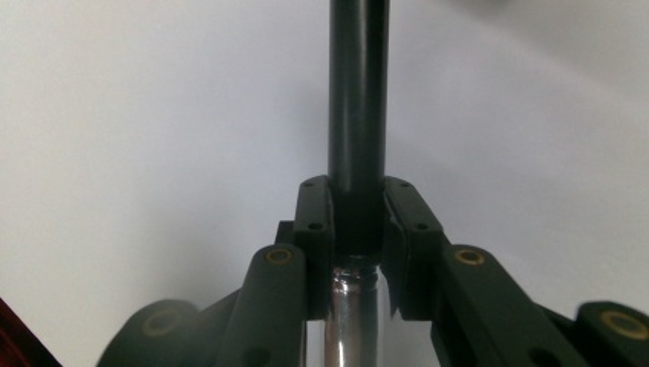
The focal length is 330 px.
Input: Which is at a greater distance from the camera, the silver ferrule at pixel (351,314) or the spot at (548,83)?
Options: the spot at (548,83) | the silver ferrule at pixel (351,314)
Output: the spot at (548,83)
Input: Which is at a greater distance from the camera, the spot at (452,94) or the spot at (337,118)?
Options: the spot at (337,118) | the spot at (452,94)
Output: the spot at (452,94)
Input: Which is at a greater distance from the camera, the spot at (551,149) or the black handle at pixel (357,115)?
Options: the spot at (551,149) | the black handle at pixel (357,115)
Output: the spot at (551,149)
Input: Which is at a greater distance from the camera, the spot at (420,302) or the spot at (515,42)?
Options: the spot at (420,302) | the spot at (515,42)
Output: the spot at (515,42)
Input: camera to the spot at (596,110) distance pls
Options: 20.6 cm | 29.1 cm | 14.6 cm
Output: 14.6 cm
